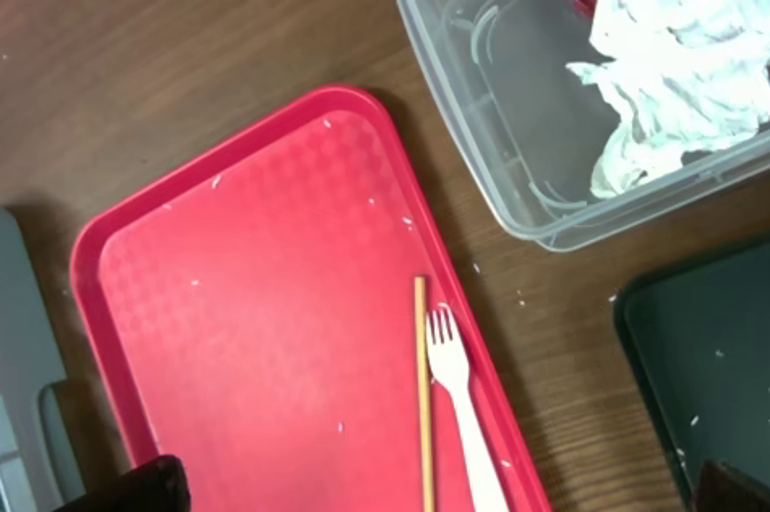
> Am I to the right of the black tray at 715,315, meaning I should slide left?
no
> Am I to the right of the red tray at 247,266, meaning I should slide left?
yes
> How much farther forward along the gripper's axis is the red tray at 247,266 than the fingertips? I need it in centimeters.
29.9 cm
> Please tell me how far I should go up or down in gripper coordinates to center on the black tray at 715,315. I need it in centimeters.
down 7.6 cm
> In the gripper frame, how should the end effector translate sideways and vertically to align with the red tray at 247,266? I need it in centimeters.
left 14.8 cm, then down 7.8 cm
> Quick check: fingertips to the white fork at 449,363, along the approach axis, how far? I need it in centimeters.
22.9 cm
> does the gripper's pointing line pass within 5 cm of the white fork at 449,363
no
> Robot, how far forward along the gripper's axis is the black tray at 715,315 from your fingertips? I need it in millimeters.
215 mm
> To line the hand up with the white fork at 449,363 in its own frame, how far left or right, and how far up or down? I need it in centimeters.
right 0.6 cm, then down 12.0 cm
